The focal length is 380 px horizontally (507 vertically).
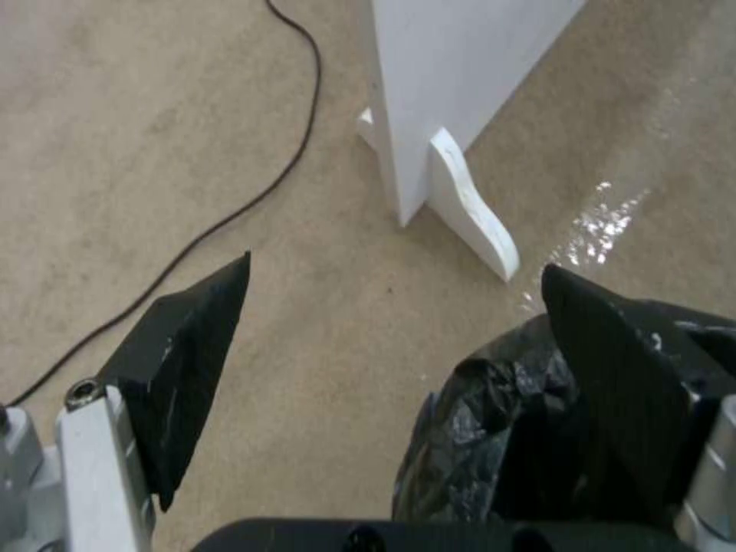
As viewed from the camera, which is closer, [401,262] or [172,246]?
[401,262]

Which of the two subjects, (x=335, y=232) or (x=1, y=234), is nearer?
(x=335, y=232)

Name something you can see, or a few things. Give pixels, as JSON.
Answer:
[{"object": "black cable", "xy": [234, 216]}, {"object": "crinkly black bag", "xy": [491, 428]}]

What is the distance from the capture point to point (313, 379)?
48.8cm

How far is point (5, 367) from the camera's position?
58.3 cm

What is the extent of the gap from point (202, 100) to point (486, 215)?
0.549m

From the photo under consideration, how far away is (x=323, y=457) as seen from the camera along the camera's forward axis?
0.453 meters

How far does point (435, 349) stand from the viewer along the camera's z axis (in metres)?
0.471

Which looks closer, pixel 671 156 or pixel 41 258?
pixel 671 156

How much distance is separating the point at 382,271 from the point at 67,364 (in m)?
0.494

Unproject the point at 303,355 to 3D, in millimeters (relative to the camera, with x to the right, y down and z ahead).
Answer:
(-84, 82, 500)

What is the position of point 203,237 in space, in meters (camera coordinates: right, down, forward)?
(-0.259, -0.043, 0.590)

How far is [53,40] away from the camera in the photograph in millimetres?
851

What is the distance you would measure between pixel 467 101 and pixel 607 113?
0.228 metres

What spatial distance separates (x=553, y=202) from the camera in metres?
0.499

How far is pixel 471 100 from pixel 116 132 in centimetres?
66.3

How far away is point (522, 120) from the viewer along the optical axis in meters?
0.547

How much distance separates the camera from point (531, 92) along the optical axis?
559 millimetres
